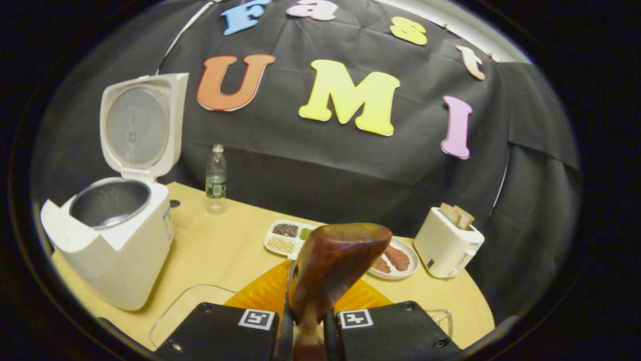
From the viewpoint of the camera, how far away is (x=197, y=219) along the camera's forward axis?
0.426m

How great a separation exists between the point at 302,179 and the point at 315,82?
0.410 m

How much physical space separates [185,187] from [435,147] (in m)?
1.024

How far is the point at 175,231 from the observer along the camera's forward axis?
34.0cm

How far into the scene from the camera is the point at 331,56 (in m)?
0.566

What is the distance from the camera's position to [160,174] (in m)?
0.258

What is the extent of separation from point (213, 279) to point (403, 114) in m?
0.820

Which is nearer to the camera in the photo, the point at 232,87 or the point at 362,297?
the point at 362,297

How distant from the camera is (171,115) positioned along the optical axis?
22.5 centimetres

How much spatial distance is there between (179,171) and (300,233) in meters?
0.527

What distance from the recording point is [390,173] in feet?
2.192

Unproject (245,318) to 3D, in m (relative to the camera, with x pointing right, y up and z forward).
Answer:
(-0.032, -0.070, 0.055)

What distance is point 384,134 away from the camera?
25.46 inches

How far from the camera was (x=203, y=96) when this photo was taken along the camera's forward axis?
0.501m

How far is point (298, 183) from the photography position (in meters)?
0.661

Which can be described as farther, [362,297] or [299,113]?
[299,113]

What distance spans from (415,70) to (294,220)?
86.1 cm

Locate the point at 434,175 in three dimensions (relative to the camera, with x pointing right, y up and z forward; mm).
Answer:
(482, 32, 671)

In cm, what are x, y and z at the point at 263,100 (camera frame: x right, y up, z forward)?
(-19.4, 32.2, 57.3)

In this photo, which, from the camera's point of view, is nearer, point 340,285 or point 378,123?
point 340,285

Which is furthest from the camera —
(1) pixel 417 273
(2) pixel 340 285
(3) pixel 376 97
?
(3) pixel 376 97

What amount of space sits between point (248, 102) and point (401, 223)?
2.625 feet

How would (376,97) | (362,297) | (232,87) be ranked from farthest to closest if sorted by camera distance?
(376,97) → (232,87) → (362,297)
